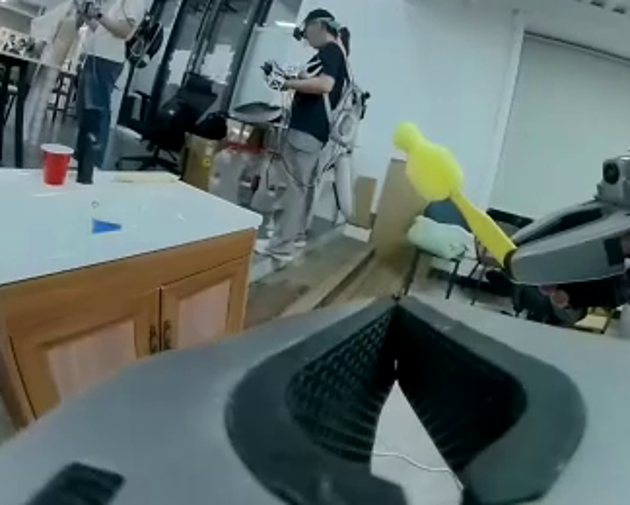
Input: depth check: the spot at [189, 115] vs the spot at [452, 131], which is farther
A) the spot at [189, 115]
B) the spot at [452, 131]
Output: A
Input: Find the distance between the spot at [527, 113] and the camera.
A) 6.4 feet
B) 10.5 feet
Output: A
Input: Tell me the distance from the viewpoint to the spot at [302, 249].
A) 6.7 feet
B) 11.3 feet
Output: A
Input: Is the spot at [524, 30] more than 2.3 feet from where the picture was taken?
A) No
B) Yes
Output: B
